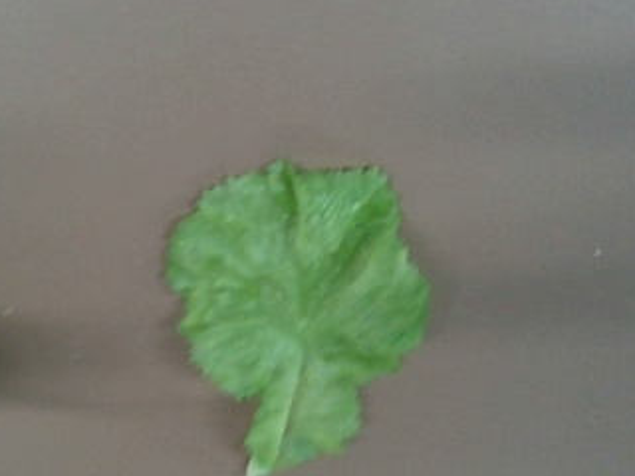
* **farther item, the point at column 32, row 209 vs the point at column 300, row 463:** the point at column 300, row 463
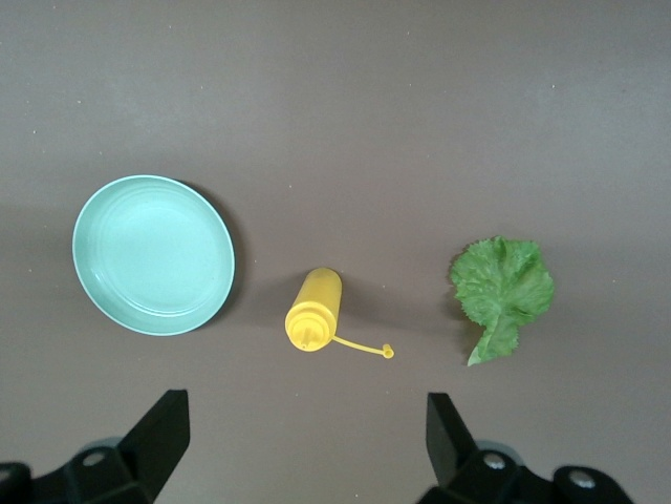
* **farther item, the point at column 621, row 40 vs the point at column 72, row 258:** the point at column 72, row 258
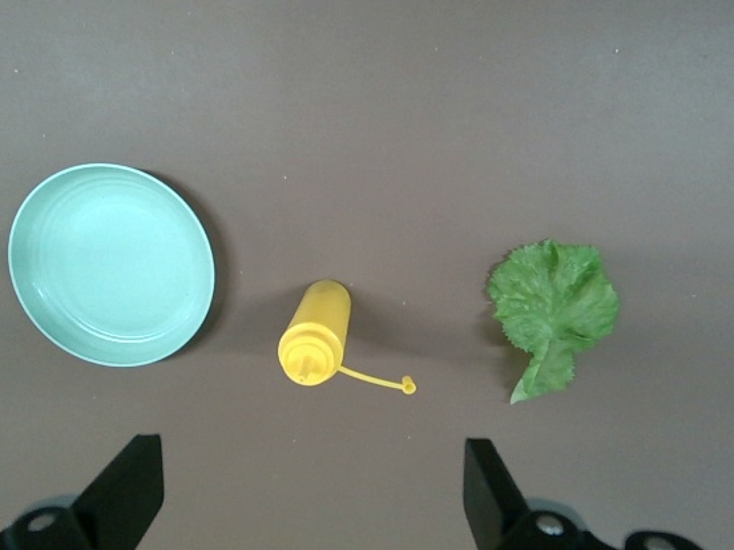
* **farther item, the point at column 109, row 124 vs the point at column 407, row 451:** the point at column 407, row 451
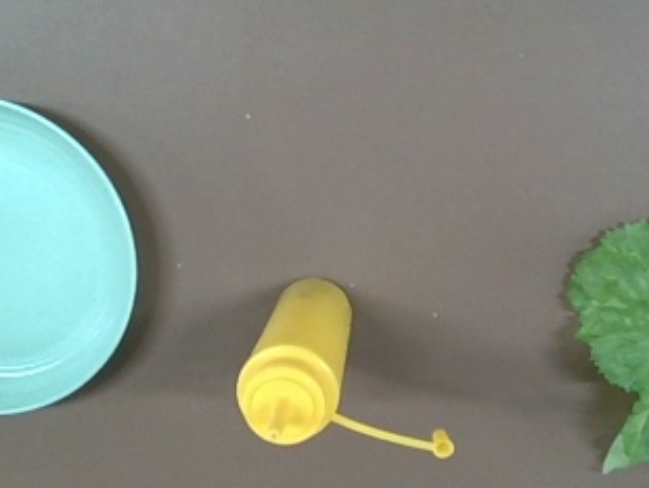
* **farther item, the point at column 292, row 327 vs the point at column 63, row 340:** the point at column 63, row 340
